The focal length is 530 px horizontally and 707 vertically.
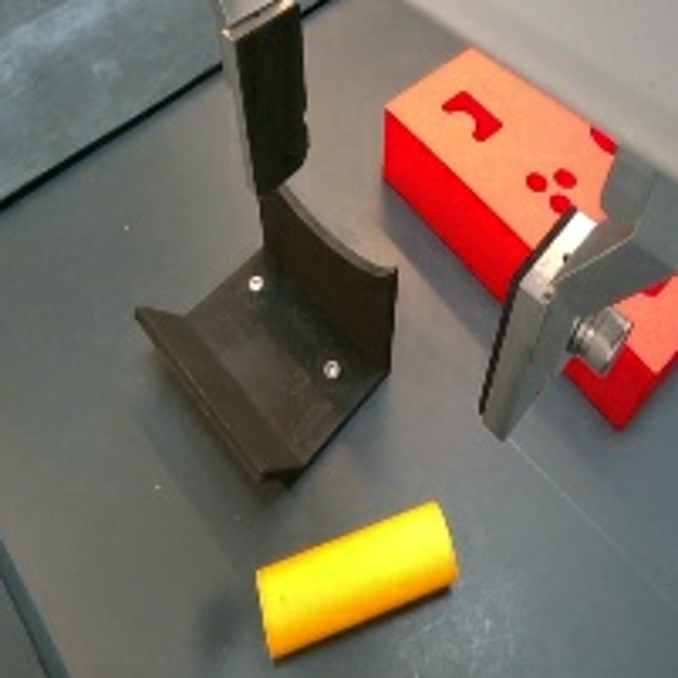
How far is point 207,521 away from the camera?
0.299m

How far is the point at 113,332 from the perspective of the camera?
36.2 cm

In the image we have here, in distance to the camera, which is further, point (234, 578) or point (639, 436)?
point (639, 436)

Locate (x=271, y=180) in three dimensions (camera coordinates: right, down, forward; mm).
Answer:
(-23, -40, 180)

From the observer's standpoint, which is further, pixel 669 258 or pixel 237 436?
pixel 237 436

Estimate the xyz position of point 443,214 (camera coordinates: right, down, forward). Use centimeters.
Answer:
(7.6, -6.7, 38.1)

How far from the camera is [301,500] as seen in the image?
0.304 meters

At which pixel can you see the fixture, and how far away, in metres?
(285, 345), 0.345 metres

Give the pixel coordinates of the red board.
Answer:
(558,210)

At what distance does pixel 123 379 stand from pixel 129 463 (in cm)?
4.8

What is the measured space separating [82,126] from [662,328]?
0.439 metres

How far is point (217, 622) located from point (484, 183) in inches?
10.21

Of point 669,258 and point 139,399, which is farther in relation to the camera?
point 139,399

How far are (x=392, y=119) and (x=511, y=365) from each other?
298mm

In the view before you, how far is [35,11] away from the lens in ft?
1.399

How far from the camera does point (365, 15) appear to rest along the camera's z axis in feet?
1.774

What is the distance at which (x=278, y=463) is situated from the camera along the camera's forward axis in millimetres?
290

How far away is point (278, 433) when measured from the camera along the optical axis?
31.6 centimetres

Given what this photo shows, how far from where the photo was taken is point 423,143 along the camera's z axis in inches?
14.63
